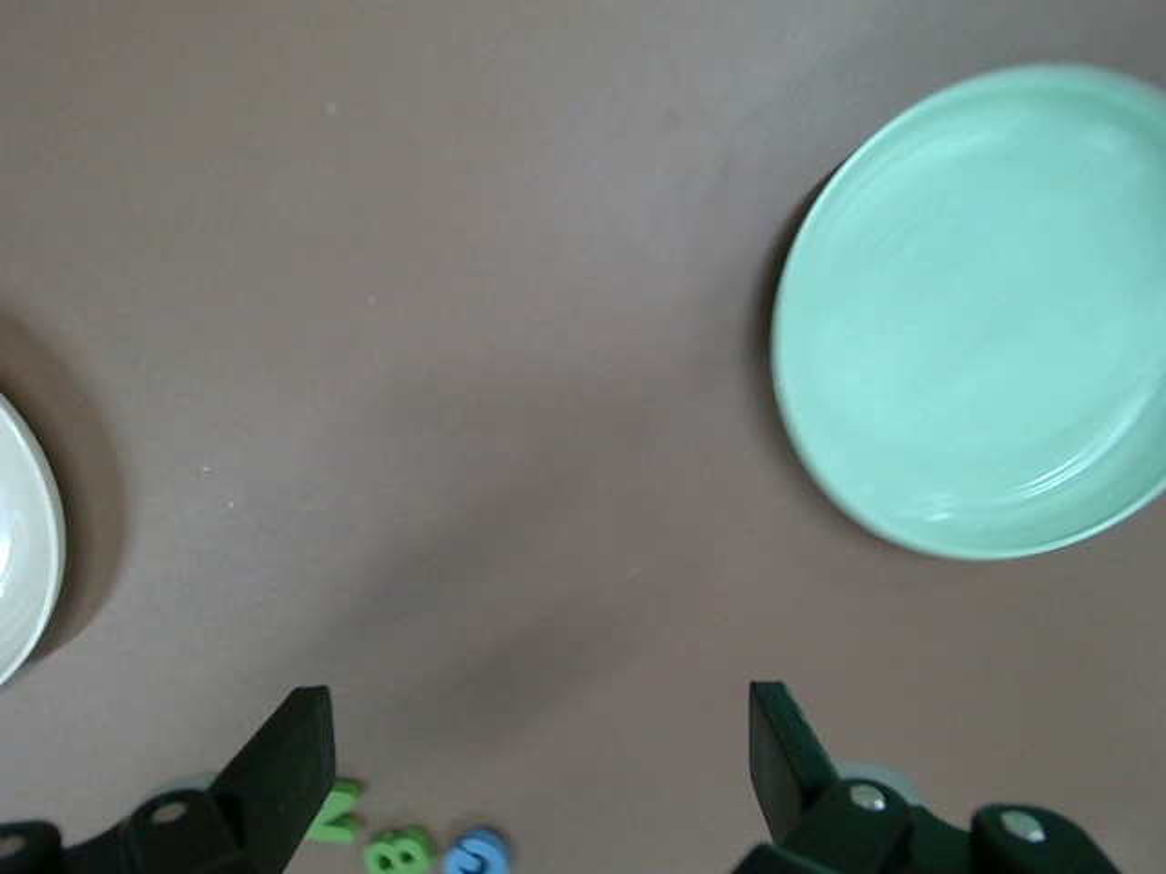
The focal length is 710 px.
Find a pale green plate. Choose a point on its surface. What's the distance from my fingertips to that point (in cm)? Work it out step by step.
Where the fingertips would meet: at (540, 696), depth ≈ 16.4 cm
Pale green plate: at (970, 319), depth ≈ 30.7 cm
Ahead = object depth - fingertip depth = 30.7 - 16.4 = 14.3 cm
Right of the fingertips ≈ 17.9 cm
Down from the fingertips ≈ -11.3 cm
Total distance = √(ahead² + right² + down²) = √(14.3² + 17.9² + (-11.3)²) = 25.5 cm
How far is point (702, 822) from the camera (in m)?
0.360
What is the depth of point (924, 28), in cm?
28.7
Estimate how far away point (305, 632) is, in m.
0.338
